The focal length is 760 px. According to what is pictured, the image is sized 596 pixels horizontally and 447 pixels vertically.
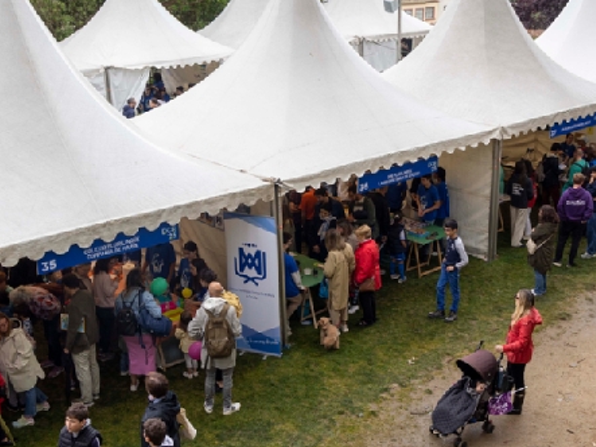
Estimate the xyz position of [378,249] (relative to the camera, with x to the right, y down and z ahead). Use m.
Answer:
(1.07, 0.35, 10.23)

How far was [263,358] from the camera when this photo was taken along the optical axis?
29.2 feet

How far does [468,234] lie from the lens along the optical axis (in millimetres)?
11903

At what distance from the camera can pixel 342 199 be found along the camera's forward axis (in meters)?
12.2

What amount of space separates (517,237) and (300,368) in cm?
517

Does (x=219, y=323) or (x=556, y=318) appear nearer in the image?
(x=219, y=323)

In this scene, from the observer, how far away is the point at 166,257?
9.64m

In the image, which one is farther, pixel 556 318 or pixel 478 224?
pixel 478 224

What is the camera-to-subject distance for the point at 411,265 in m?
11.7

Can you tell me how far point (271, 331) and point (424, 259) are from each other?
152 inches

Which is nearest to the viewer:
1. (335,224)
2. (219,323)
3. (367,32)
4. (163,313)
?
(219,323)

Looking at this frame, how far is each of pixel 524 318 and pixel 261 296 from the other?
3042 millimetres

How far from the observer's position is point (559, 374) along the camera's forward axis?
8.41 m

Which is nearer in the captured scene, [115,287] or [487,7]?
[115,287]

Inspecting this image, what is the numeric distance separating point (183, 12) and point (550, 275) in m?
25.3

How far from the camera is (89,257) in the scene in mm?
7440

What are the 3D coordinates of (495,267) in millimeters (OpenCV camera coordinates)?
(2939, 655, 11540)

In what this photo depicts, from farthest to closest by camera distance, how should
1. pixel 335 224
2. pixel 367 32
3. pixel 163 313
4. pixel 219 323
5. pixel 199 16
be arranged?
pixel 199 16, pixel 367 32, pixel 335 224, pixel 163 313, pixel 219 323

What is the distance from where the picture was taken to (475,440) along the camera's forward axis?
7230 millimetres

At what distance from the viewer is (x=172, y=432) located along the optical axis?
18.6ft

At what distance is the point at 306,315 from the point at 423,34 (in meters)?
18.8

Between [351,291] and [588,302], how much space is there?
3.15 metres

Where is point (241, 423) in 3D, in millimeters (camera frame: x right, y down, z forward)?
(-564, 1997, 7540)
